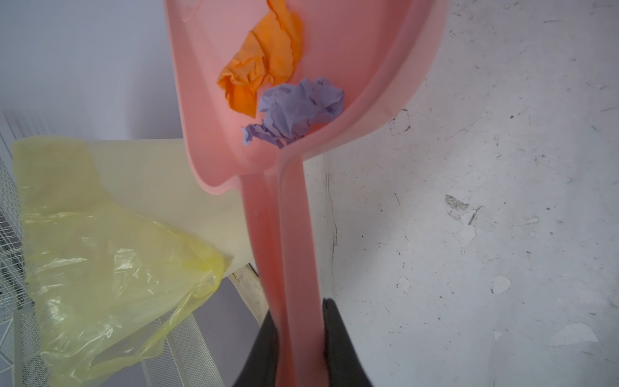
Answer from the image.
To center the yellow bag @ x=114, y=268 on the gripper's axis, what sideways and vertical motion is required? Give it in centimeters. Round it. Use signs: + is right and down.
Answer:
(-16, 5)
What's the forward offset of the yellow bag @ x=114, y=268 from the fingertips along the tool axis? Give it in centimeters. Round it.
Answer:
8
